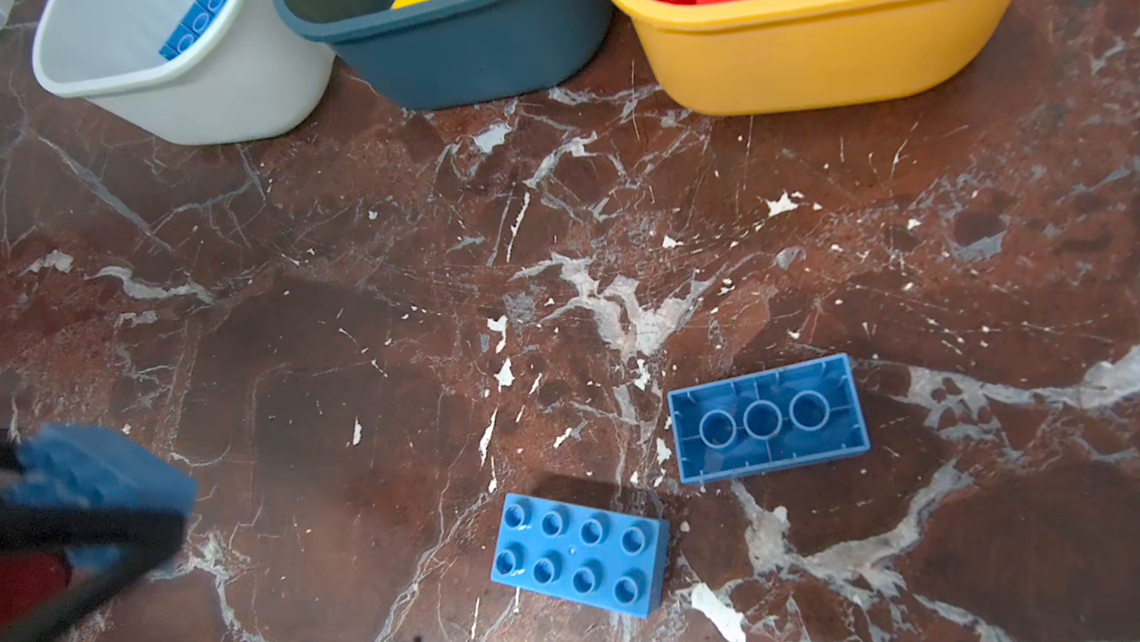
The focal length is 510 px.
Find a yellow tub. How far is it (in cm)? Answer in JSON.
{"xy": [870, 40], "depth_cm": 17.7}
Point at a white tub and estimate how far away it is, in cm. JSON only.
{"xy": [241, 87], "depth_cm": 27.3}
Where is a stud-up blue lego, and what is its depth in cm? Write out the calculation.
Position in the image: (573, 553)
Endpoints: (498, 541), (664, 571)
Size in the image = sqrt((664 - 498)**2 + (571 - 541)**2) = 169 px
True size ~ 6.6 cm
Distance = focal length * true size / size in the image = 510 * 6.6 / 169 = 19.9 cm
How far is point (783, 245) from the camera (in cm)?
21.5
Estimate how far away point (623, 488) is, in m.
0.21
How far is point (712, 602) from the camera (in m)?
0.19
